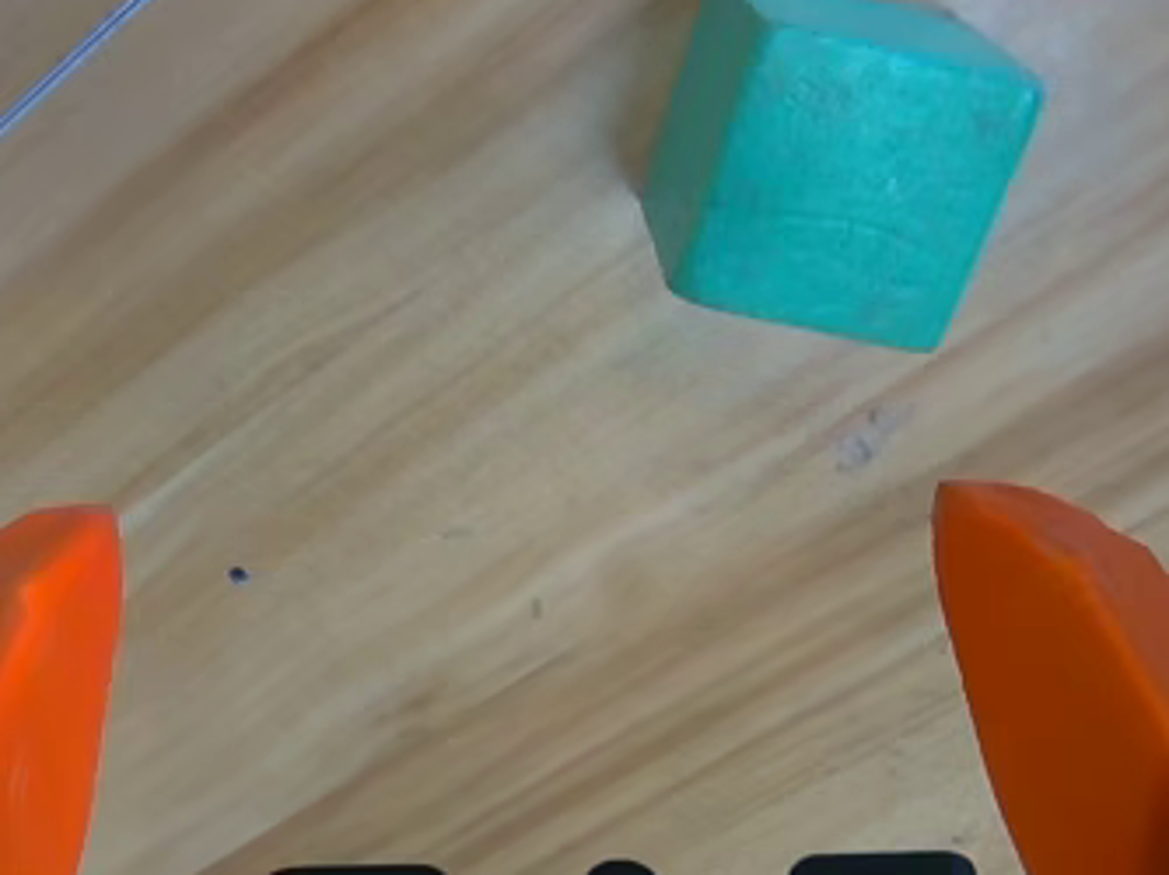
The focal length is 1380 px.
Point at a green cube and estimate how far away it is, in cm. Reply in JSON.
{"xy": [841, 145], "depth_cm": 18.2}
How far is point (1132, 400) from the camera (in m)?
0.246
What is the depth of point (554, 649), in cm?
27.7
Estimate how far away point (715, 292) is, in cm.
19.3
